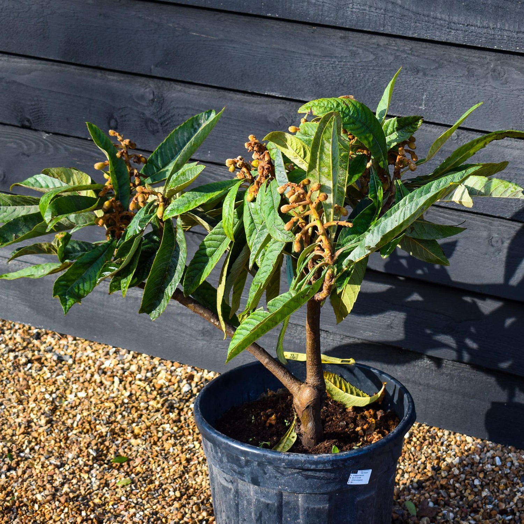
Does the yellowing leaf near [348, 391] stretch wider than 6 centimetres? No
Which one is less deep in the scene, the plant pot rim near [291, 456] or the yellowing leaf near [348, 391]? Should be the plant pot rim.
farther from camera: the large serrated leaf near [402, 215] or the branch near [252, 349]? I think the branch.
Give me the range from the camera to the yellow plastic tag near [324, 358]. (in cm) 173.1 centimetres, roughly.
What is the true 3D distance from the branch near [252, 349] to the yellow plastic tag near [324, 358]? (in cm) Roughly 20.2 centimetres.
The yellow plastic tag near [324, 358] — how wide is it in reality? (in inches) 0.8 inches or so.
